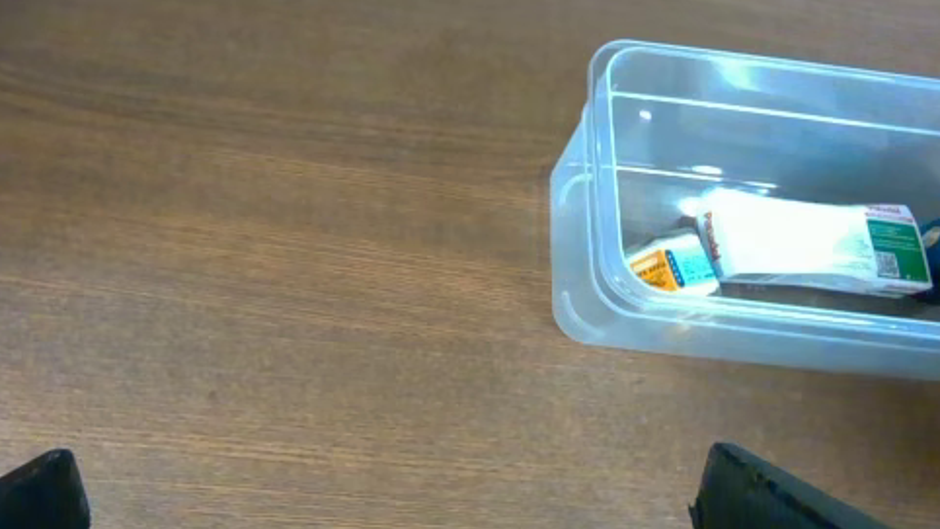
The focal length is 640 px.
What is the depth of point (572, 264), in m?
0.36
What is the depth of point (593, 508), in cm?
31.5
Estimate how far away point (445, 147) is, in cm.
38.5
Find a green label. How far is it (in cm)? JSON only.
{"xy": [896, 237], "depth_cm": 35.6}
